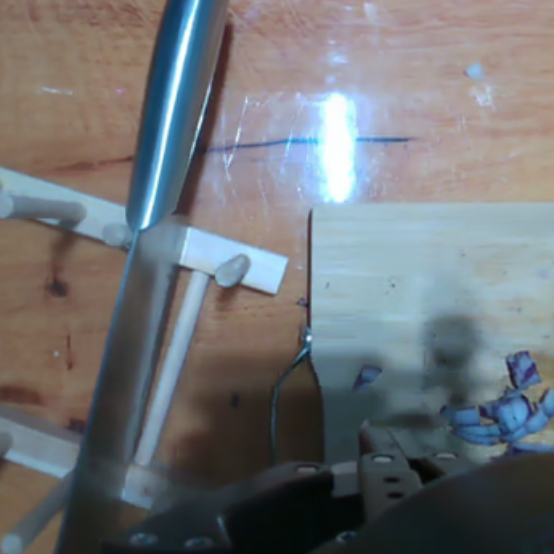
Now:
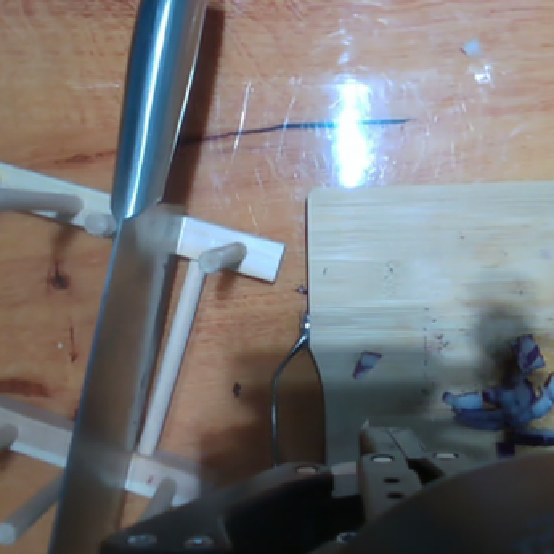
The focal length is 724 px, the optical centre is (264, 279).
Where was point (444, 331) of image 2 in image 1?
[443, 346]
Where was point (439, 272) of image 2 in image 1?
[439, 288]
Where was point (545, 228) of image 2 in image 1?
[543, 248]
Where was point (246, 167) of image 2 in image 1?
[250, 180]
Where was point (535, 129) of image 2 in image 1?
[533, 151]
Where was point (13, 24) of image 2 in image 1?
[18, 29]
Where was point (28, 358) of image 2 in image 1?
[23, 366]
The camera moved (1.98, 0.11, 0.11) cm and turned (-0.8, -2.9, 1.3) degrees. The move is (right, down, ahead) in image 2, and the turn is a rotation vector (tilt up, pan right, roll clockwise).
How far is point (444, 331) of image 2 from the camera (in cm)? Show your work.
Same point in image 1: (443, 346)
Lens distortion: small
Corrected for the turn = (443, 346) rotated by (0.8, 2.9, -1.3) degrees = (484, 332)
Parallax in x = 484 − 444 = 40 px
Pixels from centre = 484 − 264 = 220 px
Depth = (focal length × move right − pixels from centre × move ahead) ÷ parallax = (724 × 1.98 − 220 × 0.11) ÷ 40 = (1433.52 − 24.2) ÷ 40 = 1409.32 ÷ 40 = 35.2 cm
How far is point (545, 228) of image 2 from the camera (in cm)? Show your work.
Same point in image 1: (543, 248)
Lens distortion: small
Corrected for the turn = (543, 248) rotated by (0.8, 2.9, -1.3) degrees = (585, 230)
Parallax in x = 585 − 545 = 40 px
Pixels from centre = 585 − 264 = 321 px
Depth = (focal length × move right − pixels from centre × move ahead) ÷ parallax = (724 × 1.98 − 321 × 0.11) ÷ 40 = (1433.52 − 35.31) ÷ 40 = 1398.21 ÷ 40 = 35.0 cm
